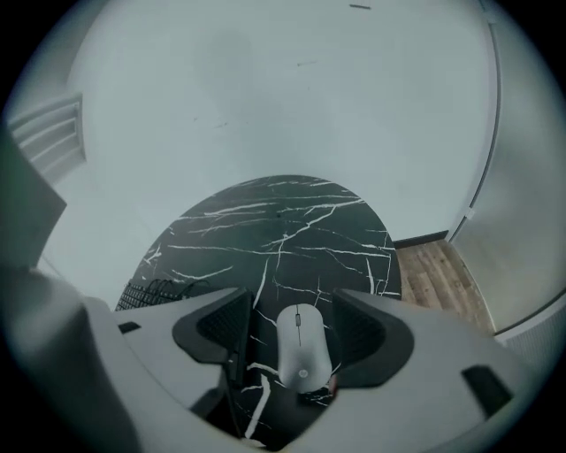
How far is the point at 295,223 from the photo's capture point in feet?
1.034

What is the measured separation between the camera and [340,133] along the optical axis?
452 mm

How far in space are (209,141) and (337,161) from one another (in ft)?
1.929

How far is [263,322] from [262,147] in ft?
1.961

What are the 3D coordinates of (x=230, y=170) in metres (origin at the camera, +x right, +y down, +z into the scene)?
(-0.264, -0.264, 0.602)

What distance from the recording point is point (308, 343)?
0.388ft

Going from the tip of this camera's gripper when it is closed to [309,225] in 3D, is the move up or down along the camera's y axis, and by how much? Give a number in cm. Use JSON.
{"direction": "up", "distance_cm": 5.1}

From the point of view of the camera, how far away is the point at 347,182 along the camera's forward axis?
1.918 ft

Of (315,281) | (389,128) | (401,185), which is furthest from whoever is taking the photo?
(401,185)

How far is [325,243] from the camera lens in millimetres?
251

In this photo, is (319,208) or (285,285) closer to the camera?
(285,285)

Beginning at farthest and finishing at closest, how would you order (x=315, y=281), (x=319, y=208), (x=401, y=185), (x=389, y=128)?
(x=401, y=185) → (x=389, y=128) → (x=319, y=208) → (x=315, y=281)

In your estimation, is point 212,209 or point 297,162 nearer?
point 212,209

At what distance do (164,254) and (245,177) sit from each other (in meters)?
0.474

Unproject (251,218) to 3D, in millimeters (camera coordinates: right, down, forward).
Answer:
(-93, -15, 372)

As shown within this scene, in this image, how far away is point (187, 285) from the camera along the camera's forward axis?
21.2 cm

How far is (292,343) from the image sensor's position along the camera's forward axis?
0.122 meters

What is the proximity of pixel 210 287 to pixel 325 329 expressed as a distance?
0.194 meters

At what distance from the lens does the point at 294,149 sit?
51.9 centimetres

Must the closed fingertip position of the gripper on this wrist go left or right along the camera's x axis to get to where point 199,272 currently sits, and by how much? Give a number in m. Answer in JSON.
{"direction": "left", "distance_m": 0.185}

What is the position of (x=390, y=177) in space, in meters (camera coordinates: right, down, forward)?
(0.514, -0.228, 0.532)

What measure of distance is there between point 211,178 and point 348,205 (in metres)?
0.661

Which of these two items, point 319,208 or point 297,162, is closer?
point 319,208

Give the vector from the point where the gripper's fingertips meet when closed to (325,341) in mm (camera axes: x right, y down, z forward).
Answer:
(54, 84, 16)

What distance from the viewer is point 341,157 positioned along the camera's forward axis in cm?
51.7

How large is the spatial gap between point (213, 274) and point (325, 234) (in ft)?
0.817

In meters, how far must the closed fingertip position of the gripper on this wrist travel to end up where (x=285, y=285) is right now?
0.112
